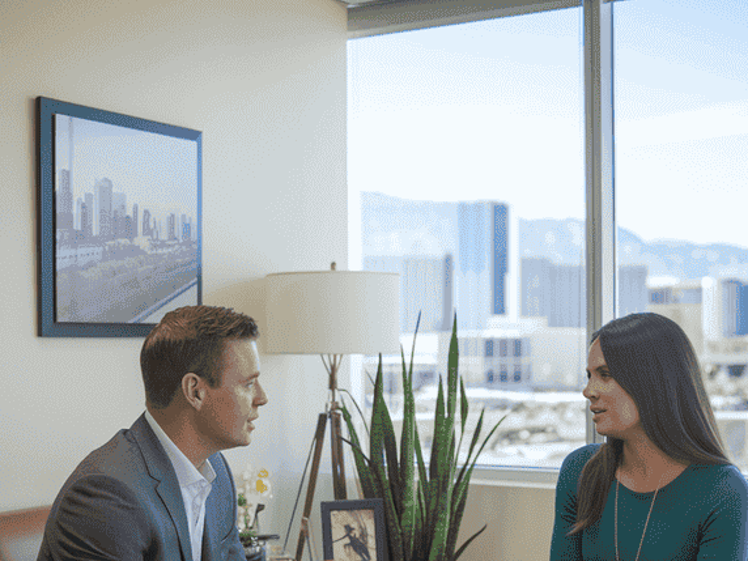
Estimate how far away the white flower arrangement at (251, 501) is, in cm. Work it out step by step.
Endpoints: (250, 468), (250, 540)
Actual span ≈ 23.3 cm
Span in the image = 540 - 468 = 72 px
Focal length ≈ 1120 px
Depth = focal length * actual span / span in the image = 1120 * 23.3 / 72 = 362.4 cm
